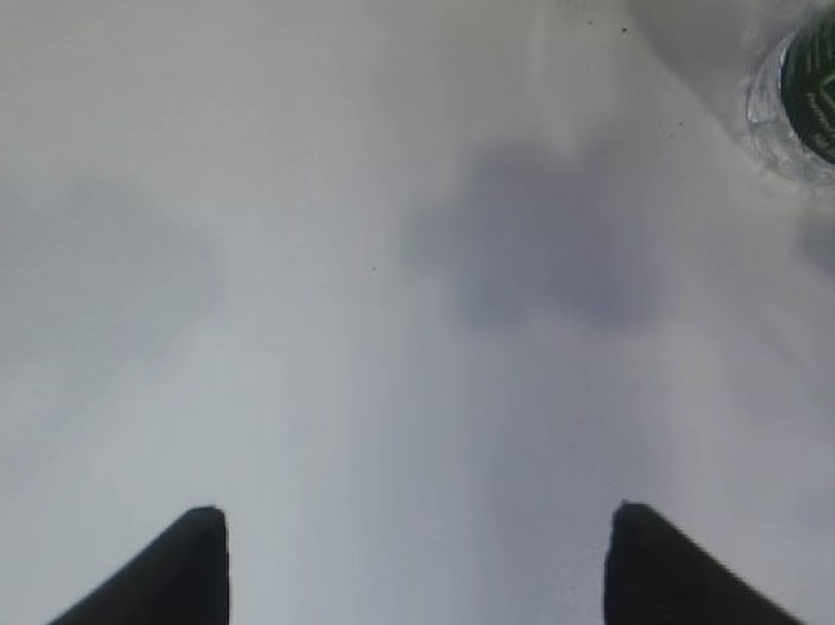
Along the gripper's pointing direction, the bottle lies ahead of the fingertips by sixteen centimetres.
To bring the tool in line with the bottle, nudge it right.
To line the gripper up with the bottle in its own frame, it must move six centimetres up.
